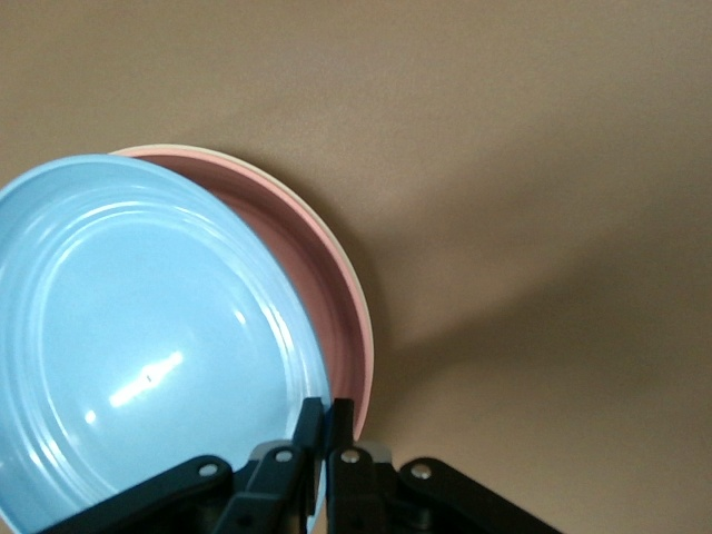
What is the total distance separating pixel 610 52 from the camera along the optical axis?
0.632 feet

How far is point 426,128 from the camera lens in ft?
0.687

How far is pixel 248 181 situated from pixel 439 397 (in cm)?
14.8

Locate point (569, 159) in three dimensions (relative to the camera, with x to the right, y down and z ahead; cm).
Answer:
(9.9, -5.2, 20.2)

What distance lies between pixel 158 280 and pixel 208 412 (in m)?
0.056

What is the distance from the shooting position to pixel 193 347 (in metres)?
0.171

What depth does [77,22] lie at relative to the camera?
0.226 metres

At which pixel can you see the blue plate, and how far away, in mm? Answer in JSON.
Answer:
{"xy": [146, 356], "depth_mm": 174}

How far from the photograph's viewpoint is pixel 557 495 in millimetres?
230

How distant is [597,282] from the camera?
0.209 metres

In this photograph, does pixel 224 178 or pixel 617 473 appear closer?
pixel 224 178

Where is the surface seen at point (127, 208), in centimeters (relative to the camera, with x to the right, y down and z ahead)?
(-8.7, -2.3, 16.1)

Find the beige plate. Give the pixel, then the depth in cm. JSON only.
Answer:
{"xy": [347, 263], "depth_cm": 19.9}

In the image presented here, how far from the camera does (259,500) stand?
0.308ft

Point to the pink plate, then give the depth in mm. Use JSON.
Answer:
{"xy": [323, 267], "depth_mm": 203}

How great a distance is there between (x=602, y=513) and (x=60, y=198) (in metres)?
0.296

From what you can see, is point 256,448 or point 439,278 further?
point 439,278

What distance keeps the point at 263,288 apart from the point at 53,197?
0.086m

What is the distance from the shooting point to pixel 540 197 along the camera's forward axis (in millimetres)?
207
